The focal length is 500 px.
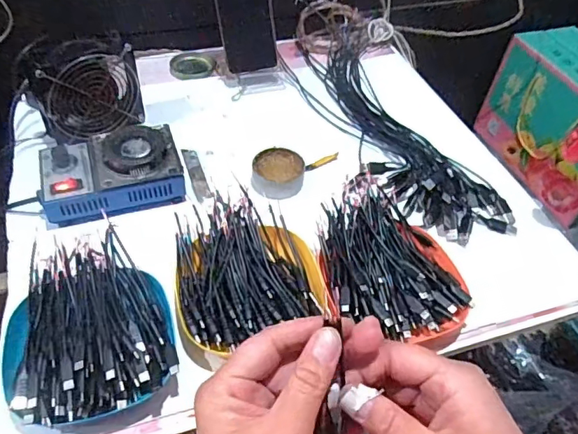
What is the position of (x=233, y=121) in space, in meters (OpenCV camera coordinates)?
(-0.077, -0.132, 0.688)

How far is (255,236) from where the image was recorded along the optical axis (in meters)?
0.51

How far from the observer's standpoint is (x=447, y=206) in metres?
0.58

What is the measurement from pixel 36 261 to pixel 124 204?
0.373 ft

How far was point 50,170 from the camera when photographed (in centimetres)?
55.2

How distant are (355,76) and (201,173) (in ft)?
1.01

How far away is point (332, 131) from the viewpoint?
683mm

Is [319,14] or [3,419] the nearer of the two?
[3,419]

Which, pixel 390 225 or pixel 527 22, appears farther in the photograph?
pixel 527 22

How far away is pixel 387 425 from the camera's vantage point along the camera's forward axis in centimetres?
26.3

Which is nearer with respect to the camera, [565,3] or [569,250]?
[569,250]

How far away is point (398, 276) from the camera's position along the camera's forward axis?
489mm

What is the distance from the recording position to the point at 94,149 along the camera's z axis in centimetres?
56.9

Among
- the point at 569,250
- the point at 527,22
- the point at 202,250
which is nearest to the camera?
the point at 202,250

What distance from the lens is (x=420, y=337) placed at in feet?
1.57

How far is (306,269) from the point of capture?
0.50 meters

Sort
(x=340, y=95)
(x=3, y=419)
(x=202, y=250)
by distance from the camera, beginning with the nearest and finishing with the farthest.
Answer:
(x=3, y=419)
(x=202, y=250)
(x=340, y=95)

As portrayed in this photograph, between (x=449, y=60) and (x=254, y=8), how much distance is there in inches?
23.10

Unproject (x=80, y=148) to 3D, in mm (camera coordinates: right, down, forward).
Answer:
(-239, -78, 572)

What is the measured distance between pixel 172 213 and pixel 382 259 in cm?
22.3

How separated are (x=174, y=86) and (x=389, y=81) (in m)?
0.33

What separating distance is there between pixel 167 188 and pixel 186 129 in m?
0.14

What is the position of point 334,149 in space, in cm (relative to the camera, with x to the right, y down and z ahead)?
(5.9, -8.9, 65.6)
